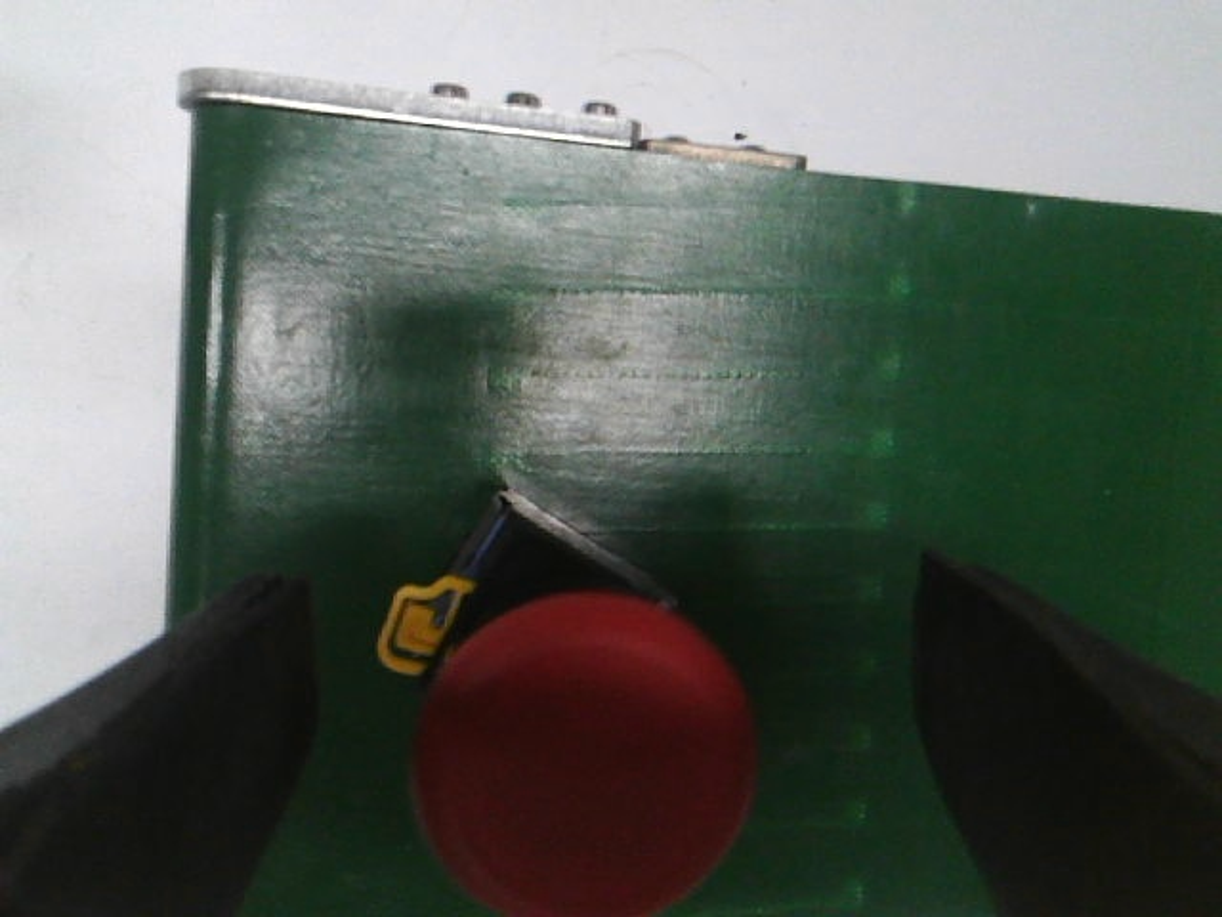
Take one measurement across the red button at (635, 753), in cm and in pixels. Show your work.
True size ≈ 4.6 cm
Edges: (415, 753), (755, 753)
Apparent size = 755 - 415 = 340 px
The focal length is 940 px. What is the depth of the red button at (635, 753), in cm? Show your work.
Depth = focal length × true size / apparent size = 940 × 4.6 / 340 = 12.7 cm
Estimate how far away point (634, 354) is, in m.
0.175
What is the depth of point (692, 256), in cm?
17.6
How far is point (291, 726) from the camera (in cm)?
10.8
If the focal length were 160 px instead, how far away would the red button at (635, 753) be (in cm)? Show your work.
Depth = focal length × true size / apparent size = 160 × 4.6 / 340 = 2.2 cm
